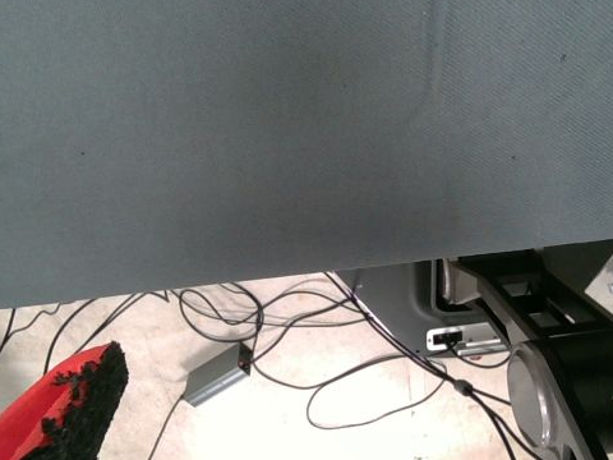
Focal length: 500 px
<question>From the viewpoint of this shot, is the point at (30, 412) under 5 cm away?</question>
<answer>No</answer>
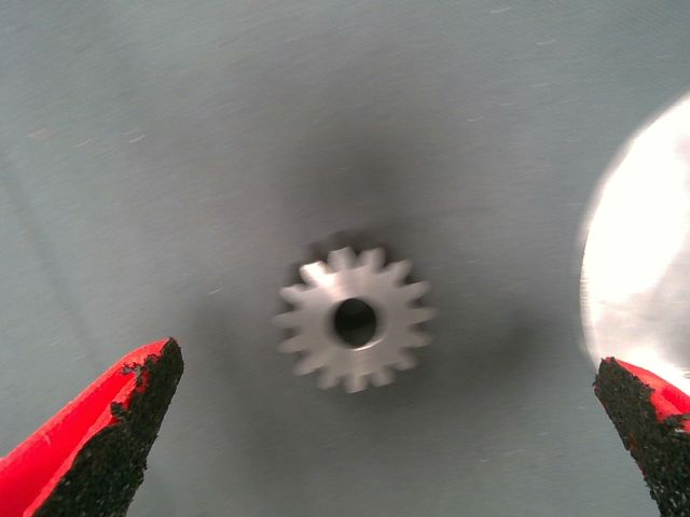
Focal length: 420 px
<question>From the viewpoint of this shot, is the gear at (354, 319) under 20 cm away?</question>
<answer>Yes</answer>
